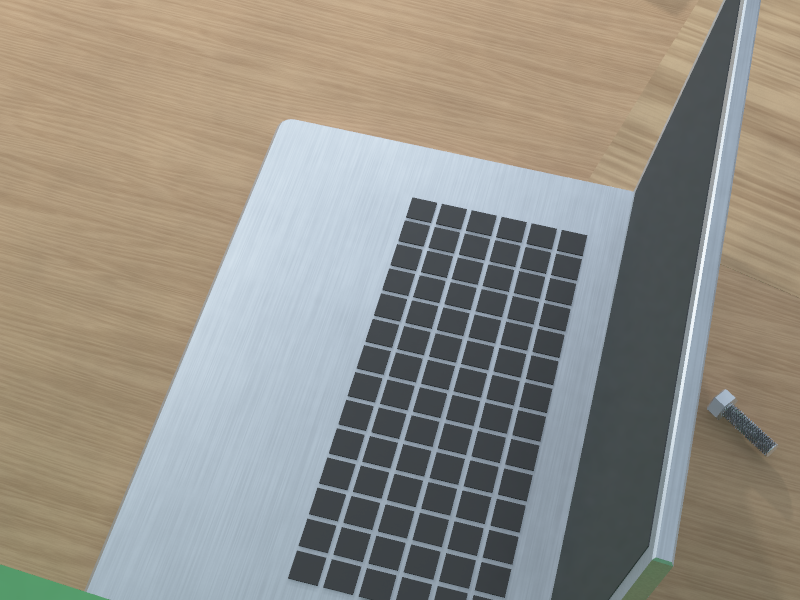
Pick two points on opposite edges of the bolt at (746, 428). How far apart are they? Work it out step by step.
Actual size: about 4.4 cm
Edge pixels: (714, 397), (771, 453)
Apparent size = sqrt((771 - 714)^2 + (453 - 397)^2) = 80 px
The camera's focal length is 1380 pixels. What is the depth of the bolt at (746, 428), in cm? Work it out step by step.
Depth = focal length * actual size / apparent size = 1380 * 4.4 / 80 = 75.9 cm
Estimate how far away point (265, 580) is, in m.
0.715
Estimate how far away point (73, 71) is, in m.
0.933
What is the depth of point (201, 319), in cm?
80.6
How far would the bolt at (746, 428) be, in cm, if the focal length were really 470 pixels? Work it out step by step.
Depth = focal length * actual size / apparent size = 470 * 4.4 / 80 = 25.9 cm
